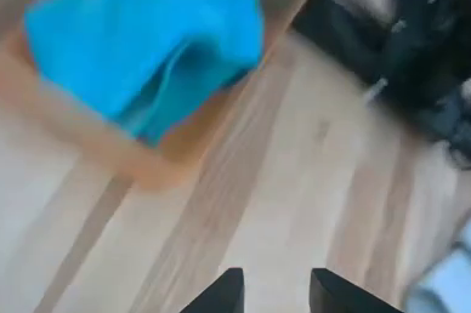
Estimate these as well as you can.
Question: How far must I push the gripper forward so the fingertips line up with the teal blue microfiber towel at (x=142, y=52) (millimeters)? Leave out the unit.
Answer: 208

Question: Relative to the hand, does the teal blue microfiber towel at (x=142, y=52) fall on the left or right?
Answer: left

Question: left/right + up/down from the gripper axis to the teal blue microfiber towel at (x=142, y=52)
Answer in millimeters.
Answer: left by 81 and up by 66

